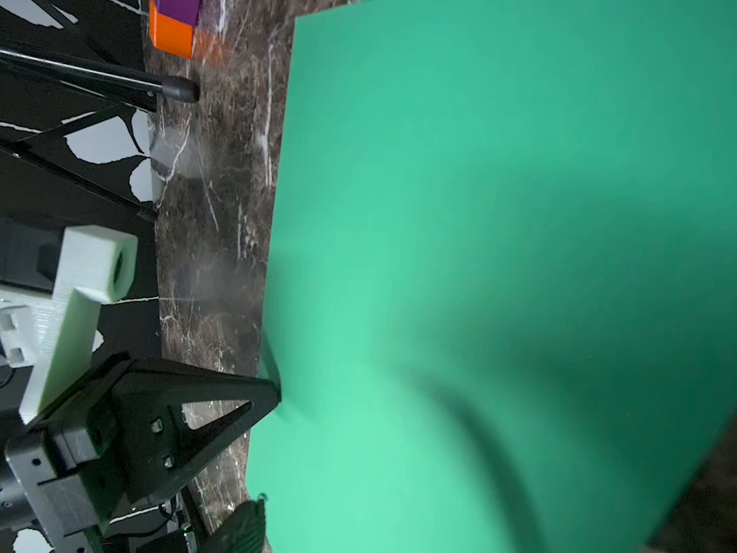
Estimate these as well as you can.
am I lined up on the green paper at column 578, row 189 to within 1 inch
nope
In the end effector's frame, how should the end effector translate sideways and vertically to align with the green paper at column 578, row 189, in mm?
It's 44 millimeters right and 77 millimeters up.
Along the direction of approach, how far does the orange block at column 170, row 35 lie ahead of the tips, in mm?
Looks like 302 millimeters.
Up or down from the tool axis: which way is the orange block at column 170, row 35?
The gripper should go up.
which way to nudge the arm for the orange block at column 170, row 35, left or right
That's left.
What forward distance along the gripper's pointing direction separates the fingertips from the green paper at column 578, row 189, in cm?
That'd be 1.8 centimeters.
